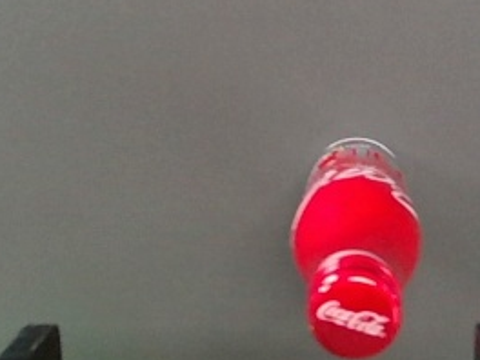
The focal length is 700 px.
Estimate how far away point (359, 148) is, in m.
0.364
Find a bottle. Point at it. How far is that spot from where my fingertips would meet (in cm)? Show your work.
Where the fingertips would meet: at (260, 336), depth ≈ 15.5 cm
Bottle: at (355, 226), depth ≈ 25.2 cm
Forward = object depth − fingertip depth = 25.2 − 15.5 = 9.7 cm
Right of the fingertips ≈ 2.8 cm
Down from the fingertips ≈ -0.6 cm
Straight-line distance = √(forward² + right² + down²) = √(9.7² + 2.8² + (-0.6)²) = 10.1 cm
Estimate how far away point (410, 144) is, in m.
0.387
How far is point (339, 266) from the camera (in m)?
0.215
